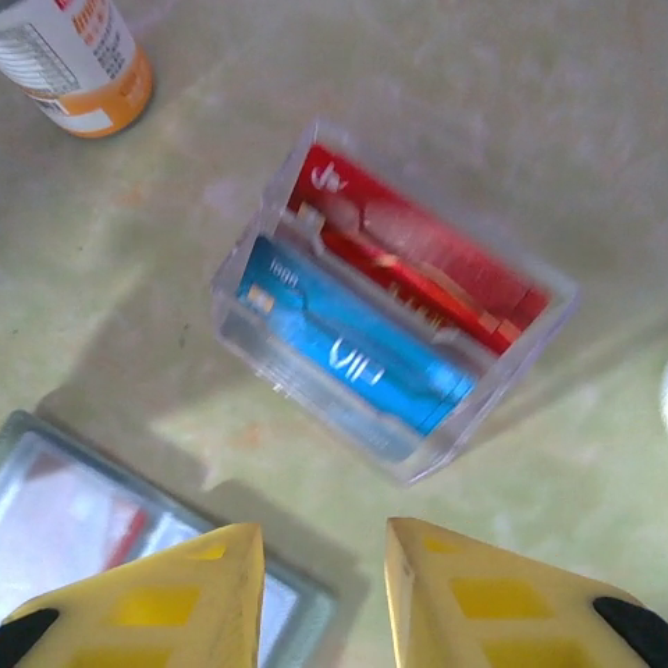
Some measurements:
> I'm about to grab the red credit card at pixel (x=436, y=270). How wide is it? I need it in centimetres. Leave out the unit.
2.8
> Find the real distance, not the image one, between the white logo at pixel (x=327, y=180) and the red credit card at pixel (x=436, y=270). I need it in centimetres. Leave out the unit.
4.7
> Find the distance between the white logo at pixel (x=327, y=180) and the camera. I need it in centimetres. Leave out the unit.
18.1
